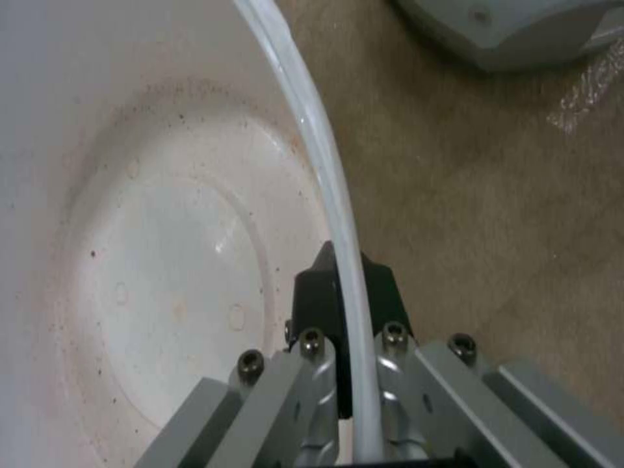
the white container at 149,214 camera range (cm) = 21
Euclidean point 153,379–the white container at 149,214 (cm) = 8
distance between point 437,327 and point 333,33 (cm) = 51
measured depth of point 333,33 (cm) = 69
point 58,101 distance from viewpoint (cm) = 18
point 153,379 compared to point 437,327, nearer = point 153,379
